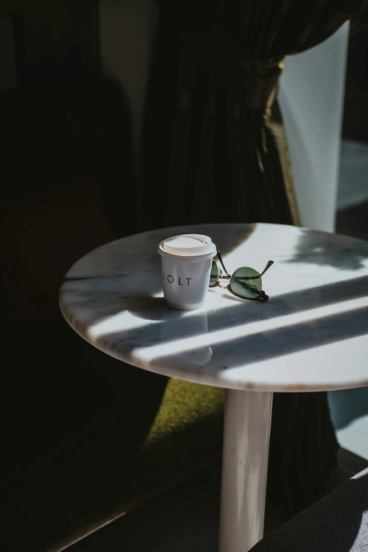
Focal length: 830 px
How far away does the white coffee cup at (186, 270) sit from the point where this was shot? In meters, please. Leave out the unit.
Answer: 1.27
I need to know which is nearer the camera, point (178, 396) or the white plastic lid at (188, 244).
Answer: white plastic lid at (188, 244)
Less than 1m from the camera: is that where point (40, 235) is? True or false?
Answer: False
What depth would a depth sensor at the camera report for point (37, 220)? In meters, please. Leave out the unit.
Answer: 1.85
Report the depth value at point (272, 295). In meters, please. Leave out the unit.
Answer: 1.36
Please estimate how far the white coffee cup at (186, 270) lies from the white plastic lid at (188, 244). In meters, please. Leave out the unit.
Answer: 0.05
